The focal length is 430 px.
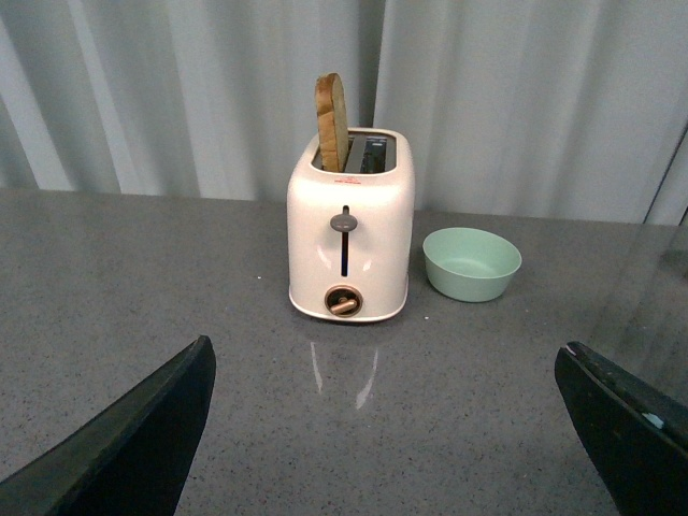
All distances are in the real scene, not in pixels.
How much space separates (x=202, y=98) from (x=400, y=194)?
1.378 ft

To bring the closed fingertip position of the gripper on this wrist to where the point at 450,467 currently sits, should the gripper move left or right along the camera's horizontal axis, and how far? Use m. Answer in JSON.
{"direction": "right", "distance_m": 0.076}

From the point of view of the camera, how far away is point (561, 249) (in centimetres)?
63.8

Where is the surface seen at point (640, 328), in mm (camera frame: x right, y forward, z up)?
(339, 486, -73)

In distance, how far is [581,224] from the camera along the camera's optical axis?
0.716 m

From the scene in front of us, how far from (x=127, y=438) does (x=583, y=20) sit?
0.710 meters

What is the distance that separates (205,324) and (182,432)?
1.346 feet

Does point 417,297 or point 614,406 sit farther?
point 417,297

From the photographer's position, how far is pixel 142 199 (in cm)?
76.4

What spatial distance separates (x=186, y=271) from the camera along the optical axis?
1.857 ft

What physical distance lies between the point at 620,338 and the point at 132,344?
52.8cm

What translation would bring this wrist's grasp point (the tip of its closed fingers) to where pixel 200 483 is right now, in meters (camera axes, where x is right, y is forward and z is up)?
(-0.116, 0.218, -0.143)

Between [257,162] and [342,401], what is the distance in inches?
18.67

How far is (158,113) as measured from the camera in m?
0.699

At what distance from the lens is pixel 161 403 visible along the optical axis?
0.250 ft

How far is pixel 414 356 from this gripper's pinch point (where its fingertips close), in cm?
35.2

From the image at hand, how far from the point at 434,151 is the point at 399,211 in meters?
0.337

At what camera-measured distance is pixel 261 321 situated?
480mm

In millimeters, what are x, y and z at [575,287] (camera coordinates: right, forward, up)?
(302, 555, -30)

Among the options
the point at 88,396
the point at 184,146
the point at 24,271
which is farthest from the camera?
the point at 184,146

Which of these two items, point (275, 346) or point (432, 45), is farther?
point (432, 45)

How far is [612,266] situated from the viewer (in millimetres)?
602

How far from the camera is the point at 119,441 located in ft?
0.218

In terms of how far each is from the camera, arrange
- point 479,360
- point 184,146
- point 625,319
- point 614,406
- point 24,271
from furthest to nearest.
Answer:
point 184,146, point 24,271, point 625,319, point 479,360, point 614,406

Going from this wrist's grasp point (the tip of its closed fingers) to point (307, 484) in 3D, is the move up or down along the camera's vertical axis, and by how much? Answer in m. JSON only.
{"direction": "down", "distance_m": 0.145}

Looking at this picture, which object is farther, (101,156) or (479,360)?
(101,156)

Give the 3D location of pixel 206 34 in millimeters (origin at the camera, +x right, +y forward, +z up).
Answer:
(-193, 603, 325)
